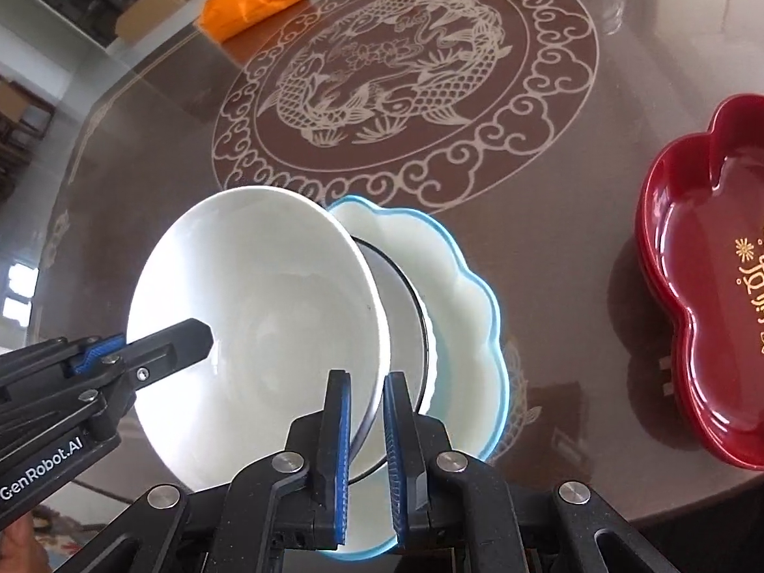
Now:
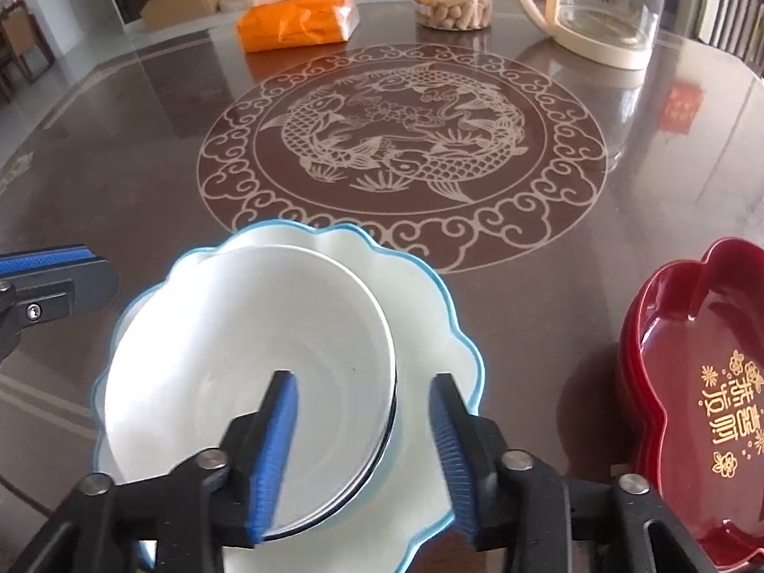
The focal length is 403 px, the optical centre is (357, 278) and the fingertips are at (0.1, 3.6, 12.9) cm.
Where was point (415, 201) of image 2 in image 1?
[416, 138]
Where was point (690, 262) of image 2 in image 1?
[694, 136]
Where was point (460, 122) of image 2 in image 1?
[439, 41]
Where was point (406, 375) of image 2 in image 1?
[438, 315]
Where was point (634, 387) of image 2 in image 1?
[655, 287]
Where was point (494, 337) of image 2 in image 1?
[520, 256]
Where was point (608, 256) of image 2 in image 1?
[619, 137]
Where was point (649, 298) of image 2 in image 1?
[657, 186]
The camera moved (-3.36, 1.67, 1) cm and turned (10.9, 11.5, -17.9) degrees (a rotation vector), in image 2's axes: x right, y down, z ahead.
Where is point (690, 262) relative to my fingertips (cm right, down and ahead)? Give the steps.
Same point in image 1: (694, 136)
Lens distortion: large, but it has little effect on this depth
Without the rotation = (694, 136) rotated by (-10.9, -11.5, 17.9) degrees = (581, 310)
Parallax in x = 581 − 690 = -109 px
Pixels from centre = 581 − 357 = 224 px
Depth = (focal length × move right − pixels from centre × move ahead) ÷ parallax = (403 × (-3.36) − 224 × 1) ÷ (-109) = (-1354.08 − 224) ÷ (-109) = -1578.08 ÷ (-109) = 14.5 cm
Right of the camera ≈ 16.1 cm
Down from the camera ≈ -0.8 cm
Offset = (right, down, depth) − fingertips = (16.1, -0.8, 14.5) − (0.1, 3.6, 12.9) = (16.0, -4.4, 1.6) cm
Between the fingers? no
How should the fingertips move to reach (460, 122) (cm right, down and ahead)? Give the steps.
Same point in image 1: (439, 41)
Lens distortion: too large to triangulate
Depth ≈ 31.4 cm
Right of the camera ≈ 8.7 cm
Down from the camera ≈ -13.2 cm
Offset = (right, down, depth) − fingertips = (8.7, -13.2, 31.4) − (0.1, 3.6, 12.9) = (8.6, -16.8, 18.5) cm
Between the fingers? no
